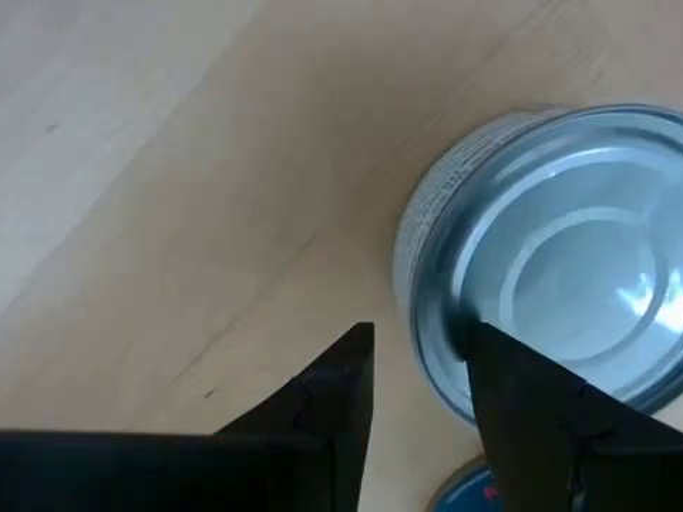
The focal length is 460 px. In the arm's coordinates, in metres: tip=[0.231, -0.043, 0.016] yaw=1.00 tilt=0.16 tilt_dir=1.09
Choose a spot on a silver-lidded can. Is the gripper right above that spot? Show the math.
Silver-lidded can: at (581, 233)
Where the gripper would land: (408, 340)
Offset right in the image ≈ 0.043 m
Offset up in the image ≈ 0.023 m
Image right, in the arm's axes = (cos(yaw), sin(yaw)) = (cos(1.00), sin(1.00)) = (0.540, 0.841)
Image up, in the arm's axes = (-sin(yaw), cos(yaw)) = (-0.841, 0.540)
Move = offset right × image right + offset up × image up = 0.043 × (0.540, 0.841) + 0.023 × (-0.841, 0.540) = (0.004, 0.049) m
Goal = tip + move = (0.231, -0.043) + (0.004, 0.049) = (0.235, 0.006) m
Distance to move = √(0.004² + 0.049²) = 0.049 m
Lined up (within 0.02 m)? 0.049 ≥ 0.02, so no
